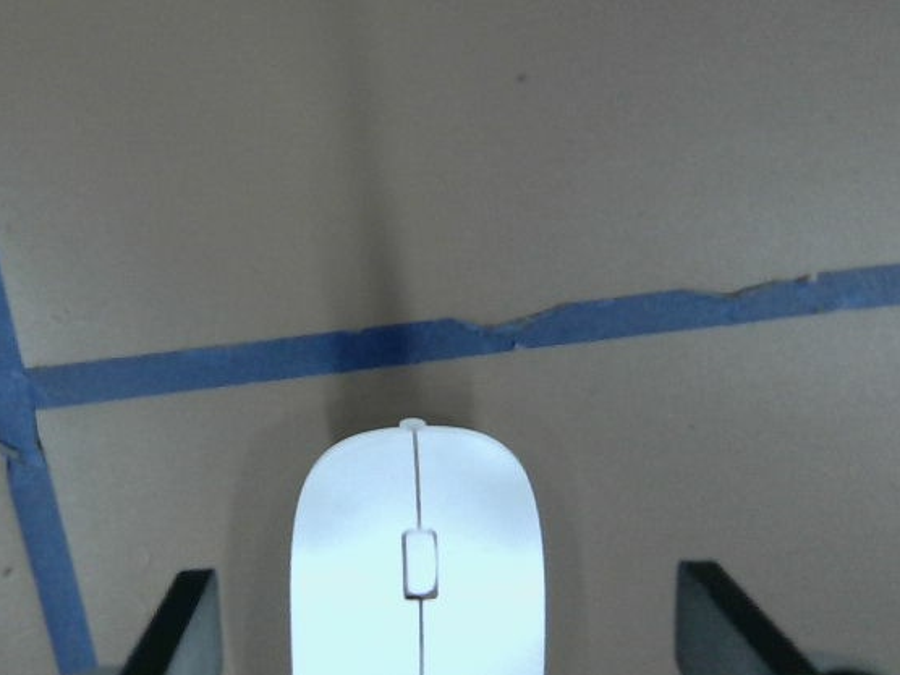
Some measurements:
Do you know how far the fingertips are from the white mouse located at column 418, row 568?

Roughly 0.6 centimeters.

